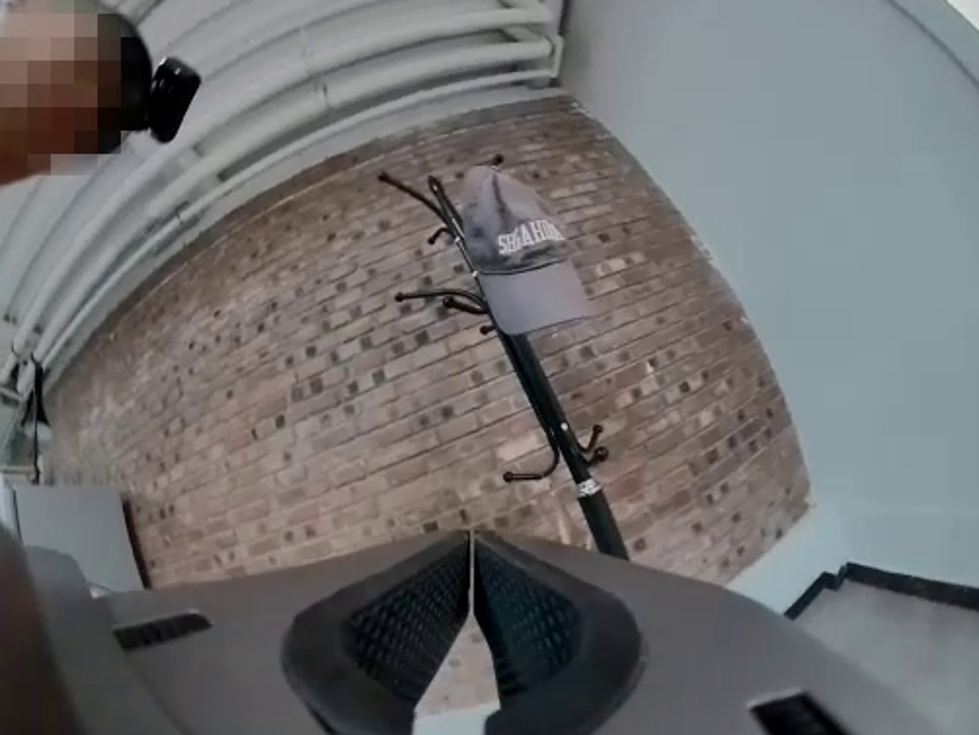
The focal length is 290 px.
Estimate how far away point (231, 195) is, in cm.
102.0
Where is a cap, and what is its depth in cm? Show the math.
Location: (515, 246)
Edge pixels: (474, 263), (560, 231)
Size in pixels = √((560 − 474)² + (263 − 231)²) = 92 px
True size ≈ 12.1 cm
Distance = focal length × true size / size in pixels = 290 × 12.1 / 92 = 38.1 cm
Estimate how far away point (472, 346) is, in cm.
90.2
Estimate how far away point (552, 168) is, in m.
1.059
